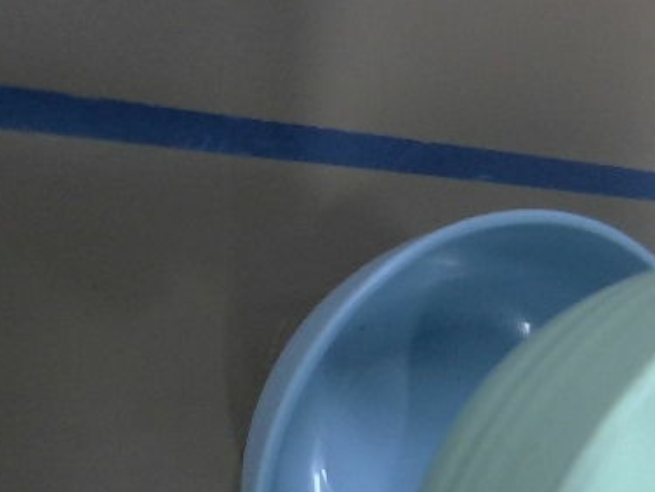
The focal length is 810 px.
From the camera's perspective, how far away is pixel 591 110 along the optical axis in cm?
25.9

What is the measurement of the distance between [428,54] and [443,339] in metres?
0.081

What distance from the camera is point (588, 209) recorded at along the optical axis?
260 mm

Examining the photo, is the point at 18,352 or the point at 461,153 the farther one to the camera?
the point at 461,153

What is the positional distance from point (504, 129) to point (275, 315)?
0.299 ft

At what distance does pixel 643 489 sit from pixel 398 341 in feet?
0.268

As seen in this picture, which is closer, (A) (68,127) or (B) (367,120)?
(A) (68,127)

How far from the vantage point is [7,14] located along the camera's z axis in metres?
0.188

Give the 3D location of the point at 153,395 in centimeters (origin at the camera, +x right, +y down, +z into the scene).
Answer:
(-4.4, 3.8, 20.3)

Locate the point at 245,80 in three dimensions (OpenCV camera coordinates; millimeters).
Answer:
(-21, -42, 211)

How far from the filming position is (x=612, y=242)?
0.194 m

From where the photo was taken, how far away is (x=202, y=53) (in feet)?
0.677

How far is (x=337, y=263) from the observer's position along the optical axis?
22.3 centimetres

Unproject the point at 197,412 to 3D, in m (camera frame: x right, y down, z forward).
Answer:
(-0.034, 0.043, 0.207)

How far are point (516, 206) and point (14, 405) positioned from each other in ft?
0.502

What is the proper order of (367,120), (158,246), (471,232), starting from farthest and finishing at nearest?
(367,120) > (158,246) > (471,232)

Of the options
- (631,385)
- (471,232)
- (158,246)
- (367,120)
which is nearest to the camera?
(631,385)

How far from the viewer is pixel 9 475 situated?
190 mm

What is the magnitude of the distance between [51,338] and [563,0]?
18.0 cm

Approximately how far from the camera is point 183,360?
0.674ft

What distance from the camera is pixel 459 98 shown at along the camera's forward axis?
0.238m

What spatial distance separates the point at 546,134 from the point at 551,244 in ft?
0.212

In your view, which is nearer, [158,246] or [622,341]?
[622,341]
